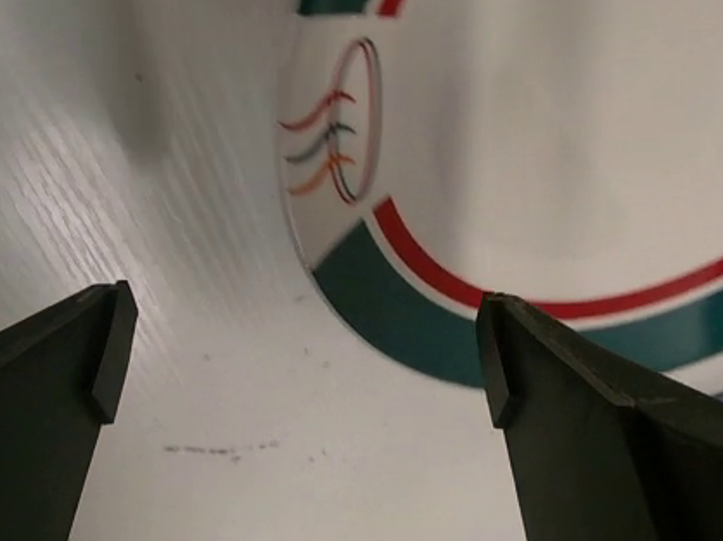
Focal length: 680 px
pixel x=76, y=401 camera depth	13 cm
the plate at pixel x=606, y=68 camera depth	17 cm
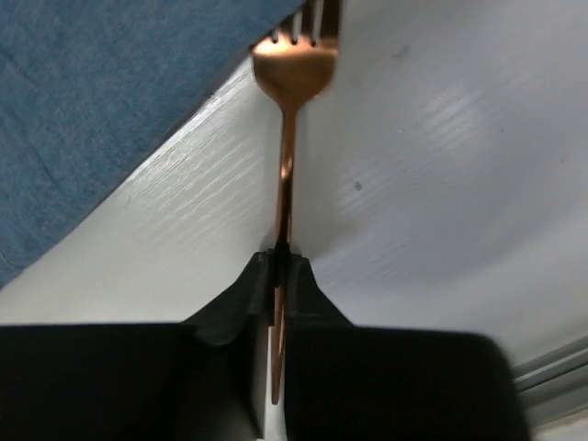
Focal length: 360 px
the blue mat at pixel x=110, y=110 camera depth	12 cm
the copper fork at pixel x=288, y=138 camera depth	13 cm
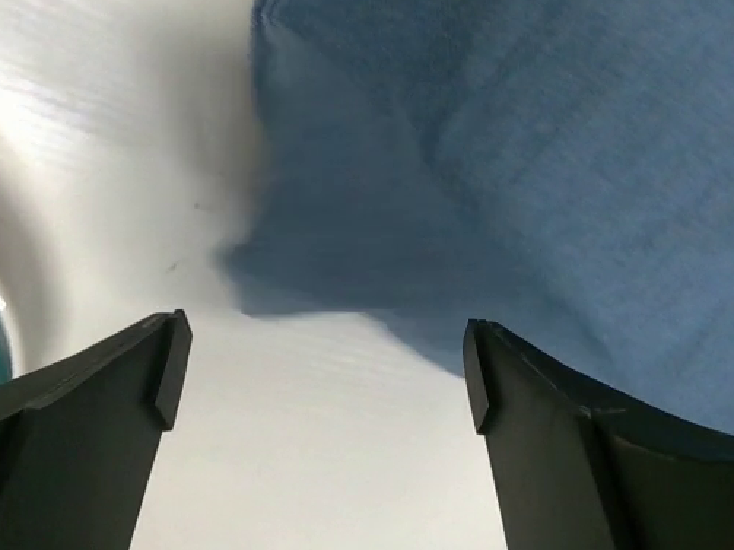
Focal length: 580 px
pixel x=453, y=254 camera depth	21 cm
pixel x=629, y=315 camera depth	25 cm
